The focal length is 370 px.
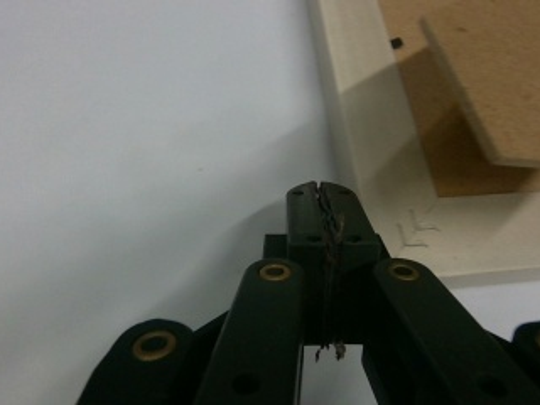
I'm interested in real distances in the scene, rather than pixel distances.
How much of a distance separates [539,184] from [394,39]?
0.08 m

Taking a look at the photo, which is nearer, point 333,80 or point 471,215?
point 471,215

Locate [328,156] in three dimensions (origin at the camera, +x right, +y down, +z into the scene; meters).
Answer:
(0.021, -0.017, 0.132)

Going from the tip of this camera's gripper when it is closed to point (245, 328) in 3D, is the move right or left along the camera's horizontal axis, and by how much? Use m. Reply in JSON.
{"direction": "left", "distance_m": 0.018}

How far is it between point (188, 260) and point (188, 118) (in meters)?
0.06

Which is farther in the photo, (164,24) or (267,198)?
(164,24)

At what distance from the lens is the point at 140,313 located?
10.8 cm

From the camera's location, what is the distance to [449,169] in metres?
0.13

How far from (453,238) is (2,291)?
0.14m

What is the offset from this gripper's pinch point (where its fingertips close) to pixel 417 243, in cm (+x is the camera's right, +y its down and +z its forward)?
(3.4, 0.6, 0.5)

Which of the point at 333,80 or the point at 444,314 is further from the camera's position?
the point at 333,80

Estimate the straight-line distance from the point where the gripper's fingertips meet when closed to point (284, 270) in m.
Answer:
0.04

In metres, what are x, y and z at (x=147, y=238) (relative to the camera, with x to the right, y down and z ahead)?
(-0.039, 0.012, 0.118)

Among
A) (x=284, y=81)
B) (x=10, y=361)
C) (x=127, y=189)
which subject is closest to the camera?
(x=10, y=361)

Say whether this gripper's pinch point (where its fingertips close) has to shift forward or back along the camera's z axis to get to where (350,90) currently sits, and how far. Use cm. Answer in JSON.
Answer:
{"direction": "forward", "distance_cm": 3.0}

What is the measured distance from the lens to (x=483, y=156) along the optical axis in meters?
0.13

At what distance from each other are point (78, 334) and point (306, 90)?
0.376 ft

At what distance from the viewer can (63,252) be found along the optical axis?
116 millimetres

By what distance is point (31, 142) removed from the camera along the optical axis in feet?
0.44

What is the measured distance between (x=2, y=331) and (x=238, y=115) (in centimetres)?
10.0

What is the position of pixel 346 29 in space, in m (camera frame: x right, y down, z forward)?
(0.034, -0.076, 0.159)

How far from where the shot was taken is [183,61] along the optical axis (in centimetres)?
15.2

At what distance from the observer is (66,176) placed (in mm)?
128

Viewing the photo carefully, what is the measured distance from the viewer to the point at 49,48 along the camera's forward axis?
154 millimetres

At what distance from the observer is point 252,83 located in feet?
0.48

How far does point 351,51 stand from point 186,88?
0.230 ft

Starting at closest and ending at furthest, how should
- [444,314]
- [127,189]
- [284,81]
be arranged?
[444,314] → [127,189] → [284,81]
